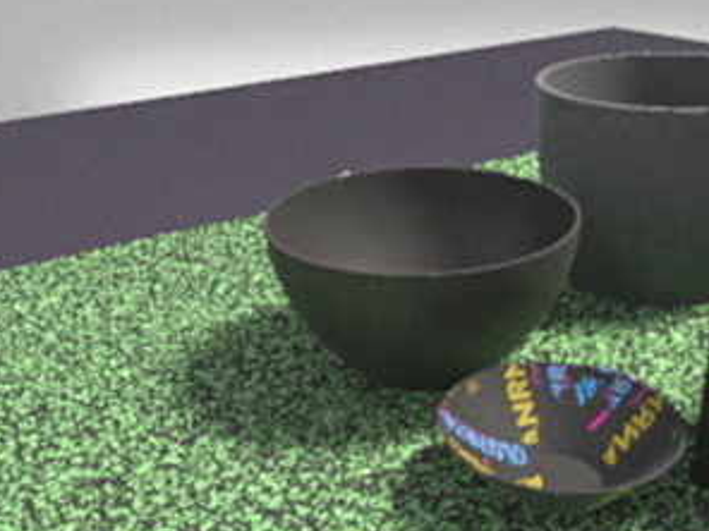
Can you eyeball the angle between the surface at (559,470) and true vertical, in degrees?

90

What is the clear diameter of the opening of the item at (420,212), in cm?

15.4

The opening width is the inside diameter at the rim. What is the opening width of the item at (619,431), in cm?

9.5

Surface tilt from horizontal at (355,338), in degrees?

65

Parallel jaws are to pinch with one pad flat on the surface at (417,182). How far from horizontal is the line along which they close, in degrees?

6

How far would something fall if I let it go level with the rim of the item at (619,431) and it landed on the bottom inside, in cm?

3.1

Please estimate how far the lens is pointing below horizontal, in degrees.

23

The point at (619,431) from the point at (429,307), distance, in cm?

9.7

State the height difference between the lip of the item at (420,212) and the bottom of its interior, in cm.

7.9

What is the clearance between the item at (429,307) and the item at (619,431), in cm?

1.4

